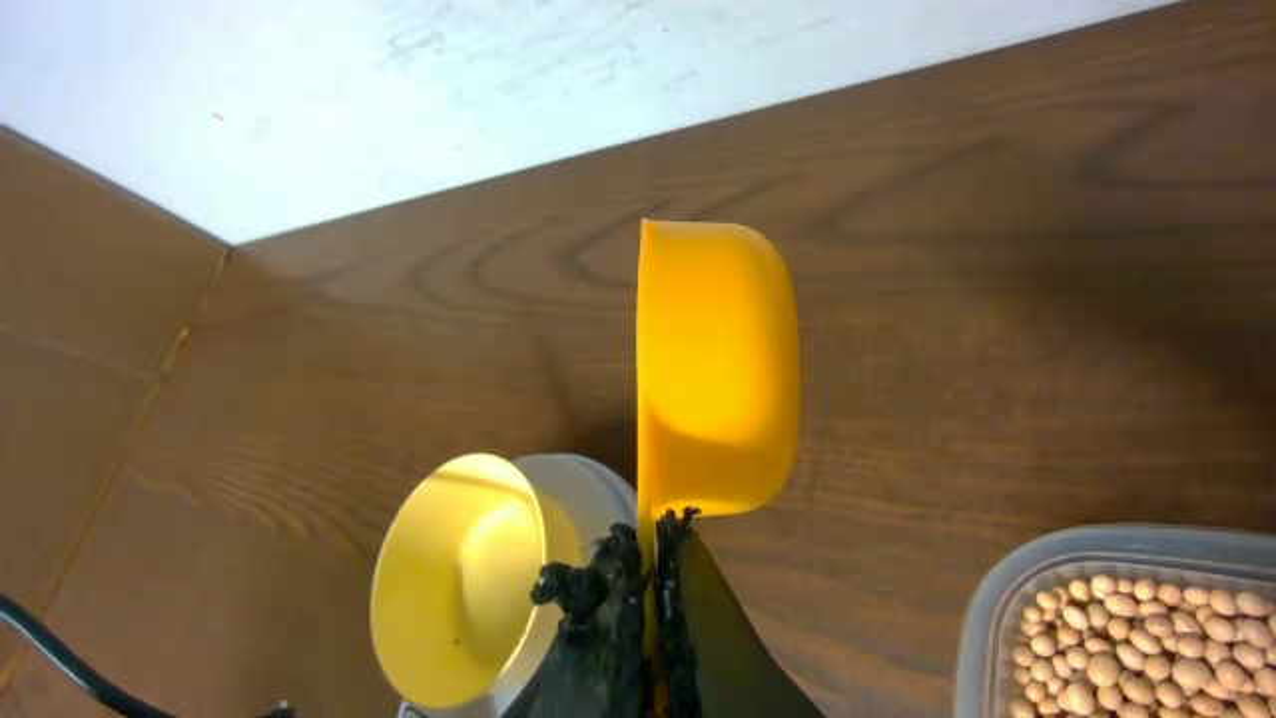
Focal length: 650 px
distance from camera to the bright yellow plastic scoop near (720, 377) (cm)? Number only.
10
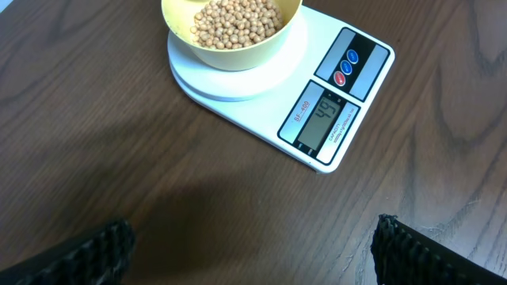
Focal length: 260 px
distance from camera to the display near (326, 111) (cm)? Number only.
24
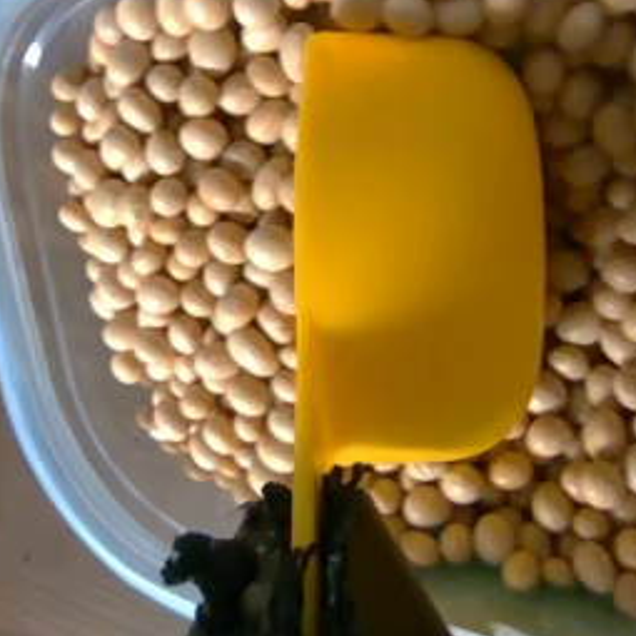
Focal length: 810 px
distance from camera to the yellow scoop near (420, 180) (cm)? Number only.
10
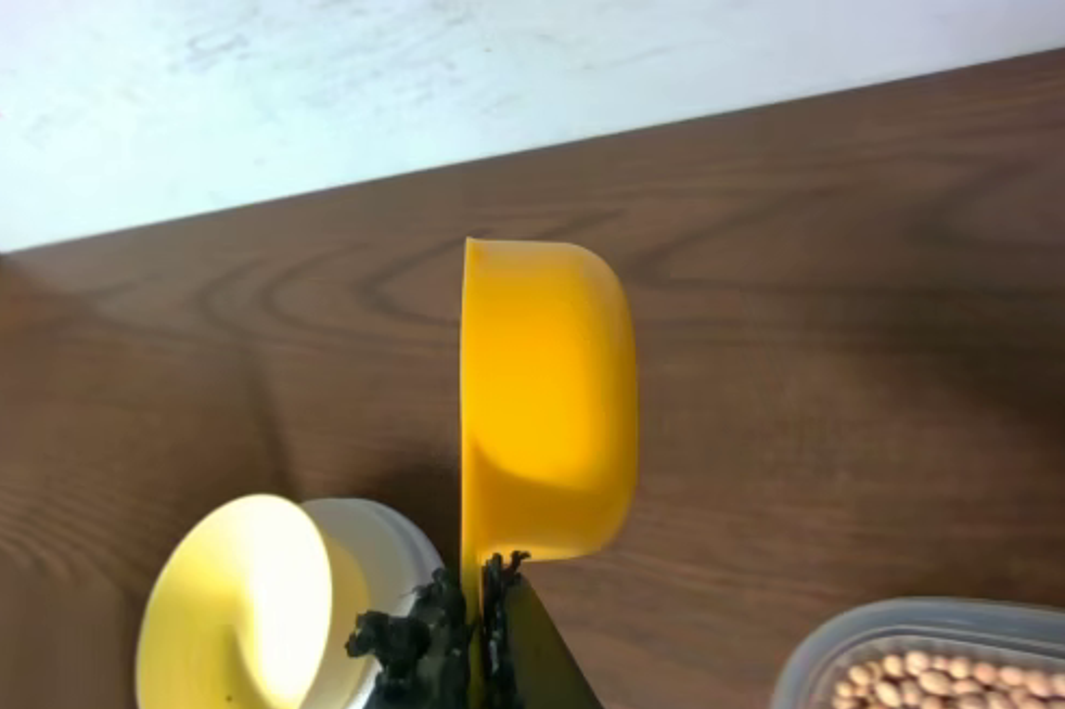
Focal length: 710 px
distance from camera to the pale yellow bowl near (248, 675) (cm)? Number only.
35
